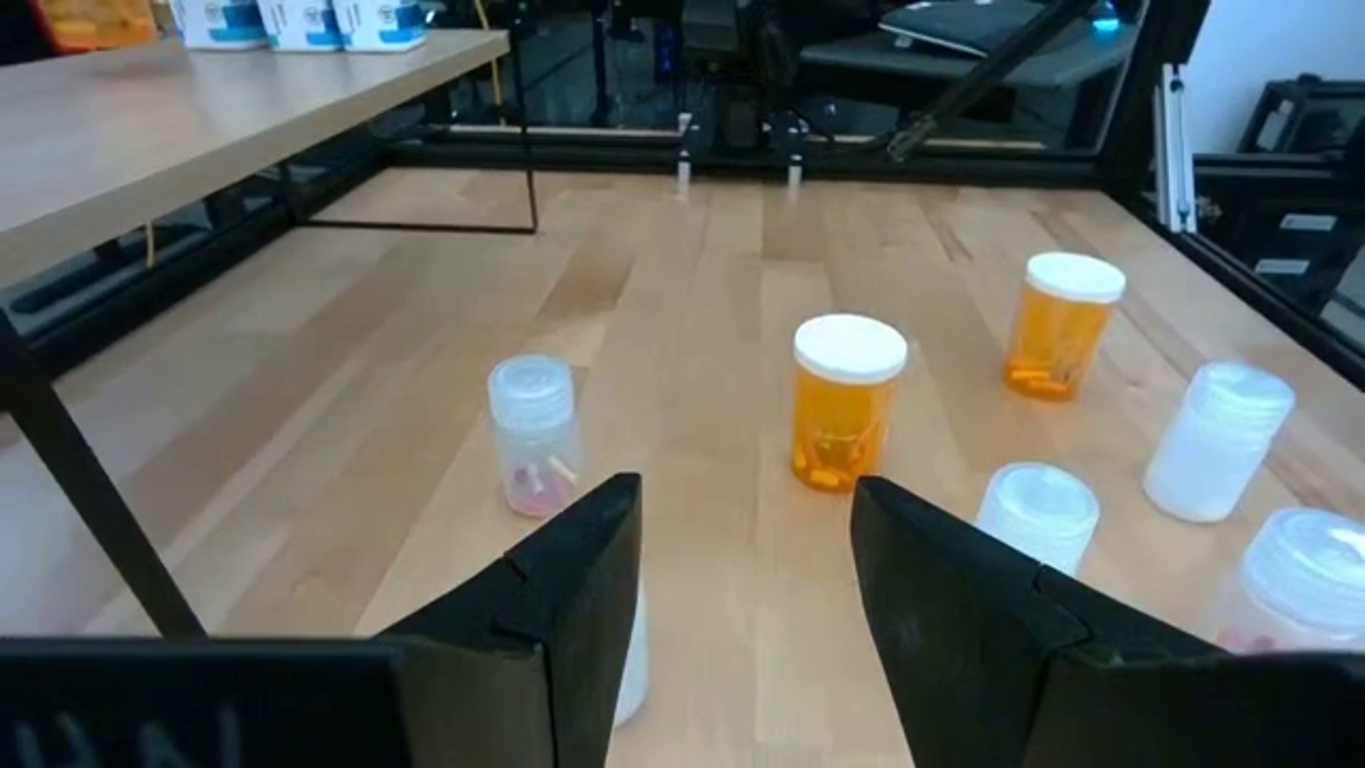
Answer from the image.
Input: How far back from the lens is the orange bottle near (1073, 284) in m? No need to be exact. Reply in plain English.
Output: I'd estimate 0.33 m.
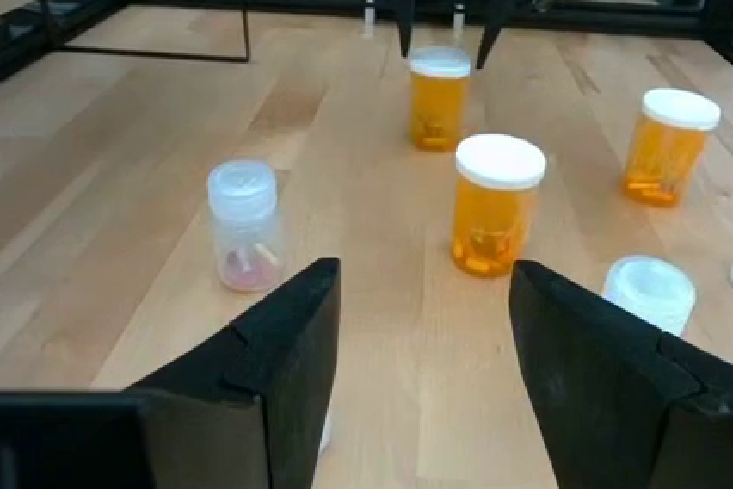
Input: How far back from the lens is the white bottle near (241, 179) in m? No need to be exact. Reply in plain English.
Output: I'd estimate 0.27 m.
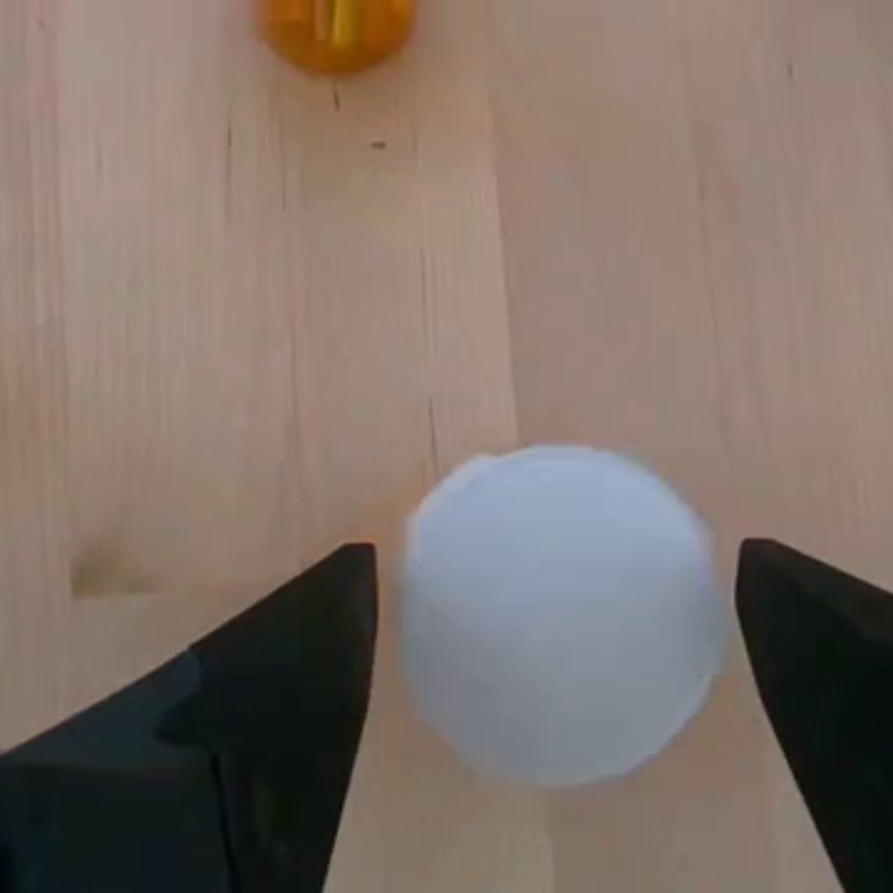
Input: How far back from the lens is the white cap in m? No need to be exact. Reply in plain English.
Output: I'd estimate 0.11 m.
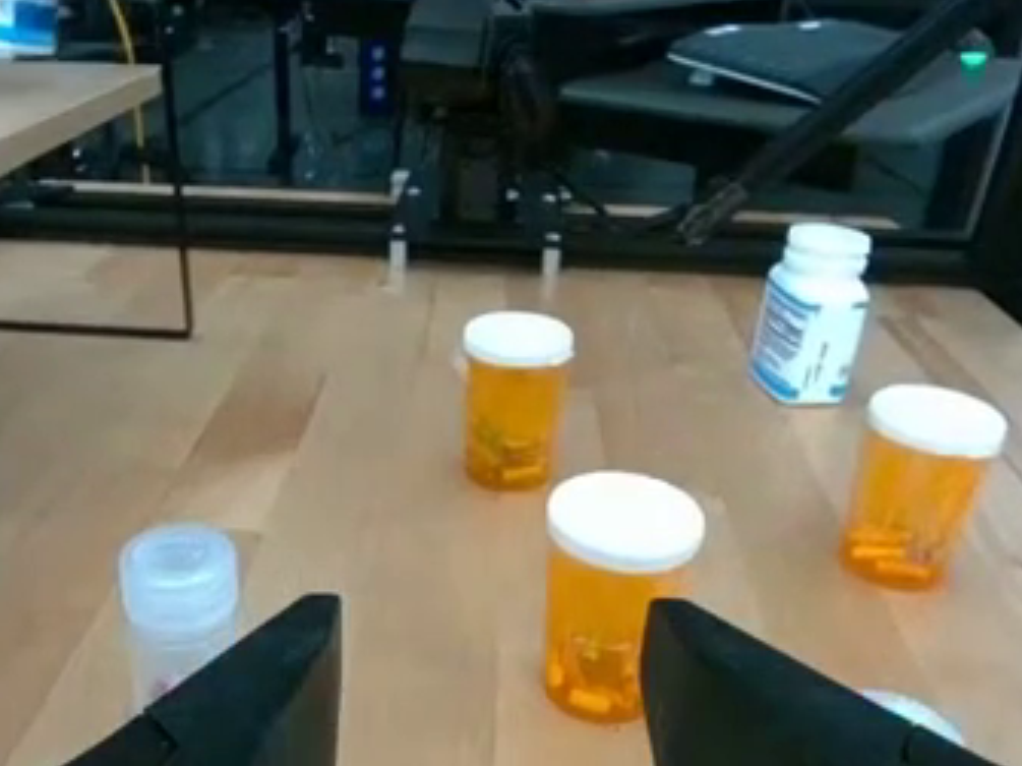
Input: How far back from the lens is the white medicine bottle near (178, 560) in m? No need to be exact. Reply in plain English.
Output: I'd estimate 0.27 m.
